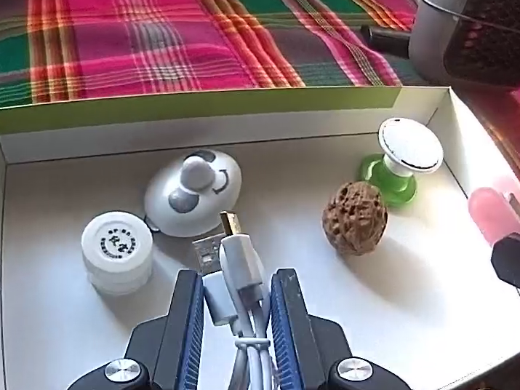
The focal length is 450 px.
Is there more horizontal room between the wrinkled brown walnut and the left edge of the photo than between it and the right edge?
Answer: yes
If a cover slid in from the right edge of the image, would the grey knob be hidden after or before the wrinkled brown walnut?
Answer: after
